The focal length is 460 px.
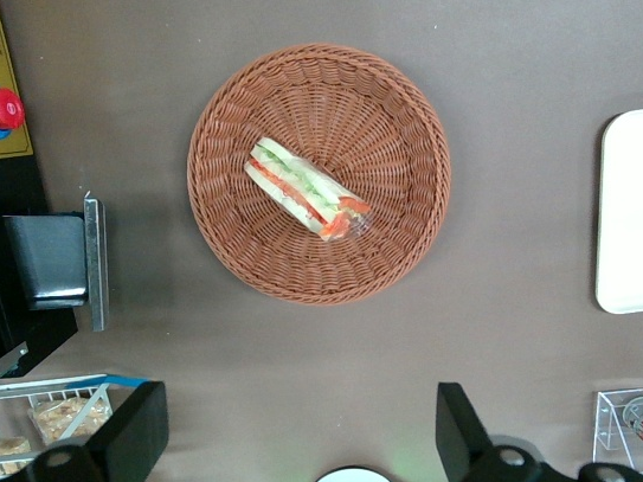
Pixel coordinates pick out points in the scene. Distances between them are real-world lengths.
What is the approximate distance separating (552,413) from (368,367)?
286 millimetres

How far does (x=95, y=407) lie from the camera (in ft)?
2.127

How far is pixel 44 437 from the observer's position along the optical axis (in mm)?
657

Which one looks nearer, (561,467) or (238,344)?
(238,344)

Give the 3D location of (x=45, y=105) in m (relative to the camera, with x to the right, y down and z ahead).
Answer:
(-0.325, -0.159, 0.553)

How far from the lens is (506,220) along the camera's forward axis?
0.578 meters

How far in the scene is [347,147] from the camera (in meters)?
0.537

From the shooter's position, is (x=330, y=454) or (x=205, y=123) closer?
(x=205, y=123)

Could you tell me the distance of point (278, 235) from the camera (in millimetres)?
578

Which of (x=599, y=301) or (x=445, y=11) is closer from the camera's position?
(x=445, y=11)

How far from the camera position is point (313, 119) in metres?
0.533

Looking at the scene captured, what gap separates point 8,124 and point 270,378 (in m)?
0.439

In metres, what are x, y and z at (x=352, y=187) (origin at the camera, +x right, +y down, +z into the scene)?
(0.037, -0.064, 0.552)

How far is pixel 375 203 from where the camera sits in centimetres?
55.9

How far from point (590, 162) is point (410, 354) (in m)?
0.341

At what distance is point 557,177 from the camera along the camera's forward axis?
559 millimetres

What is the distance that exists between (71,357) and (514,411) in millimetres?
643

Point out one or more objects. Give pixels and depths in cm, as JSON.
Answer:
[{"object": "sandwich", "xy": [303, 187], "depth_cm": 47.1}]
